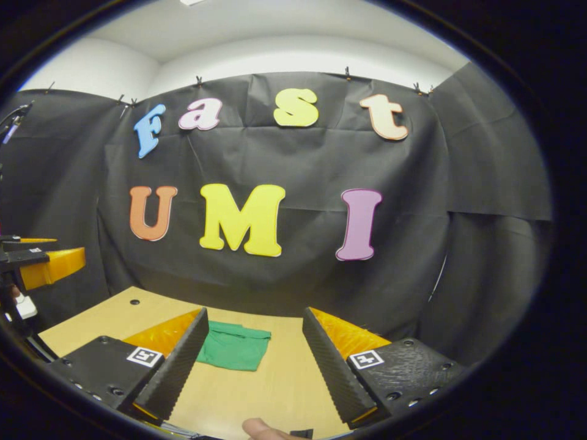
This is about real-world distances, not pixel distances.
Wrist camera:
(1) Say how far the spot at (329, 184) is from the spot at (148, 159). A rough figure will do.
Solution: 35 inches.
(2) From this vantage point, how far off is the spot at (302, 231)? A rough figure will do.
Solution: 30 inches.
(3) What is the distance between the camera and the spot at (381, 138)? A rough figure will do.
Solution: 29 inches.
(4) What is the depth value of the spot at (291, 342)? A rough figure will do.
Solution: 25 inches.
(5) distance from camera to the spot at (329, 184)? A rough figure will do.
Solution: 30 inches.
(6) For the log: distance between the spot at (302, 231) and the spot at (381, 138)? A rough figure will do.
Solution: 23 inches.
